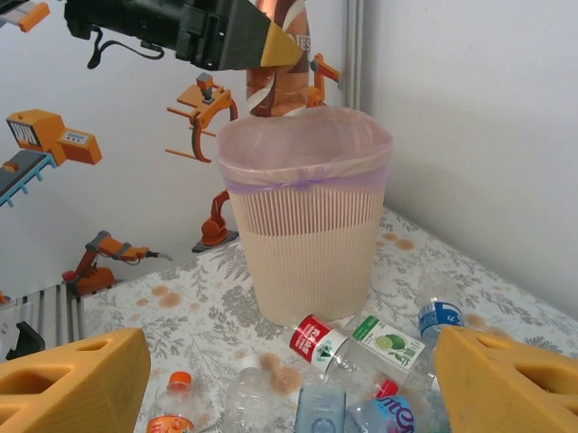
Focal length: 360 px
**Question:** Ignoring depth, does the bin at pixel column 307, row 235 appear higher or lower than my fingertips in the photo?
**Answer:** Higher.

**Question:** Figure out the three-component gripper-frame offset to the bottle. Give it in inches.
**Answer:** 0.4 inches to the left, 1.7 inches up, 11.1 inches forward.

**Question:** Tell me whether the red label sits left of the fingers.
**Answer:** No.

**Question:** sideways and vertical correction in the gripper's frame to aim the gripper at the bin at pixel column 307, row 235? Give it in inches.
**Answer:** 0.9 inches to the right, 6.6 inches down.

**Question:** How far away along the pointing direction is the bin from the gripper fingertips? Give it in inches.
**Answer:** 14.0 inches.

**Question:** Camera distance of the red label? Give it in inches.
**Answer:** 19.7 inches.

